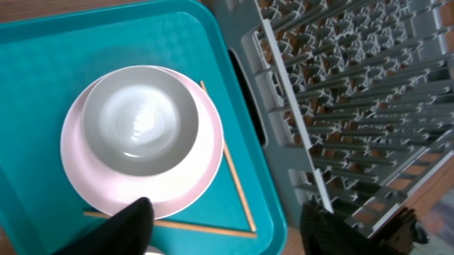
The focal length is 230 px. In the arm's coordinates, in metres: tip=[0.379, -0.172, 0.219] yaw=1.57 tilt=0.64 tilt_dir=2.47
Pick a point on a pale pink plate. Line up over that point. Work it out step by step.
Pale pink plate: at (109, 190)
Where the gripper would land: (156, 160)
Error right in the picture ~ -0.051 m
Error up in the picture ~ -0.035 m
Picture right, in the arm's axes = (cos(yaw), sin(yaw)) = (cos(1.57), sin(1.57)) = (0.001, 1.000)
Picture up, in the arm's axes = (-sin(yaw), cos(yaw)) = (-1.000, 0.001)
Move = error right * picture right + error up * picture up = -0.051 * (0.001, 1.000) + (-0.035) * (-1.000, 0.001) = (0.035, -0.051) m
Target = tip + move = (0.379, -0.172) + (0.035, -0.051) = (0.414, -0.223) m
Distance to move = sqrt(0.035**2 + (-0.051)**2) = 0.062 m
Already lined up (within 0.02 m)? 0.062 >= 0.02, so no
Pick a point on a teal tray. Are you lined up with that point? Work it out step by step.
Teal tray: at (60, 49)
Where the gripper would land: (156, 160)
Error right in the picture ~ -0.105 m
Error up in the picture ~ 0.126 m
Picture right, in the arm's axes = (cos(yaw), sin(yaw)) = (cos(1.57), sin(1.57)) = (0.001, 1.000)
Picture up, in the arm's axes = (-sin(yaw), cos(yaw)) = (-1.000, 0.001)
Move = error right * picture right + error up * picture up = -0.105 * (0.001, 1.000) + 0.126 * (-1.000, 0.001) = (-0.126, -0.105) m
Target = tip + move = (0.379, -0.172) + (-0.126, -0.105) = (0.253, -0.277) m
Distance to move = sqrt((-0.126)**2 + (-0.105)**2) = 0.164 m
Lined up (within 0.02 m)? 0.164 >= 0.02, so no
